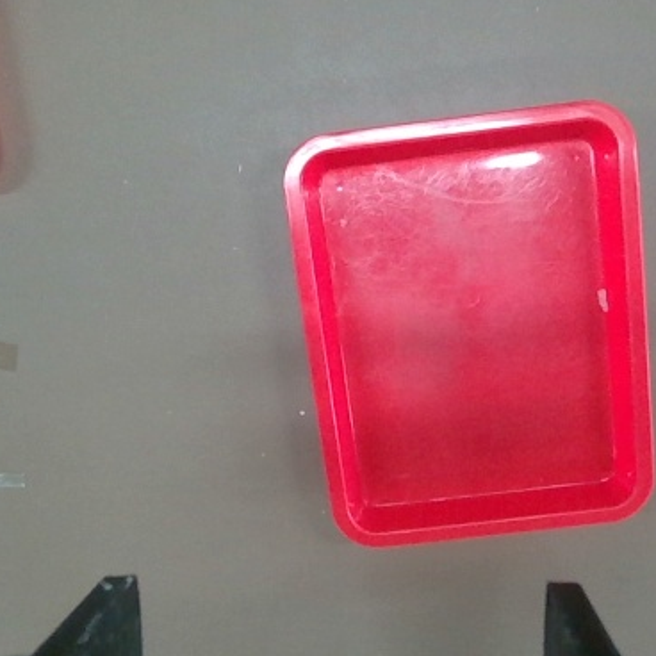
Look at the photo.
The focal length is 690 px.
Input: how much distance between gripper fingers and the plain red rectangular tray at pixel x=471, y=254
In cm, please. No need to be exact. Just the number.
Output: 42
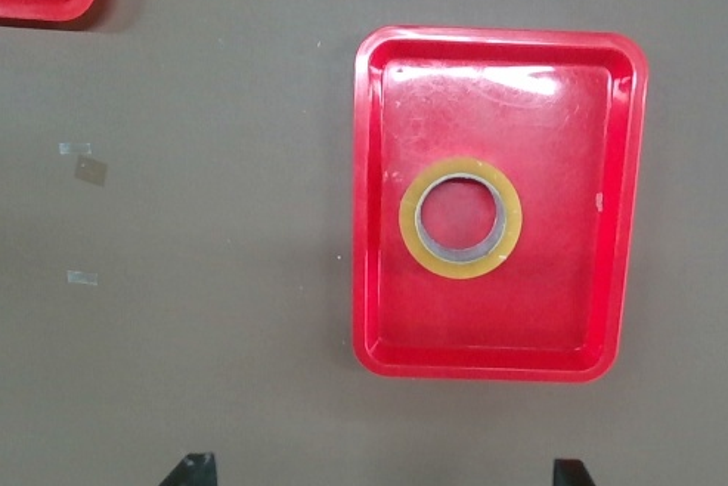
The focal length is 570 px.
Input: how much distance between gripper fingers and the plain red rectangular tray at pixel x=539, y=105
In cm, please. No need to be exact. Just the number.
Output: 45
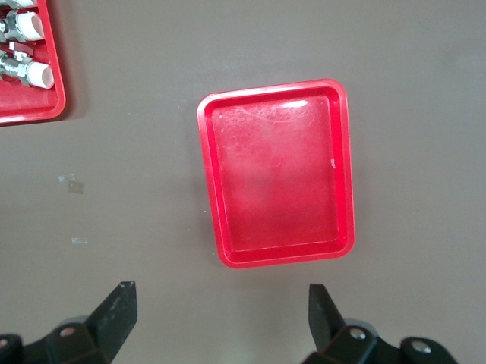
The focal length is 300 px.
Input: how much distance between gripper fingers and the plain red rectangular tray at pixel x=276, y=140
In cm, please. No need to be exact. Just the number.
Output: 42
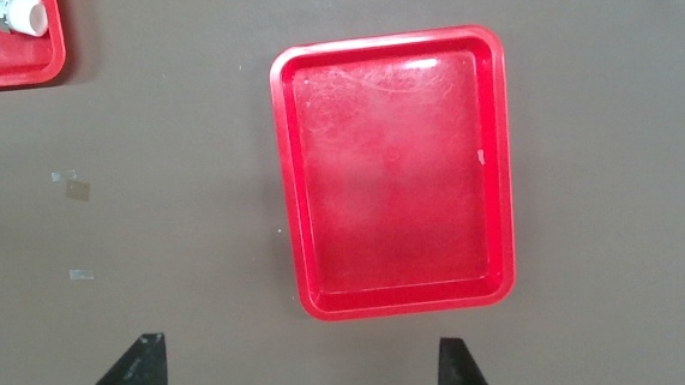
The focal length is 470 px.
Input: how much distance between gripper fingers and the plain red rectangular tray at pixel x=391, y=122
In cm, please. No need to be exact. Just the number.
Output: 42
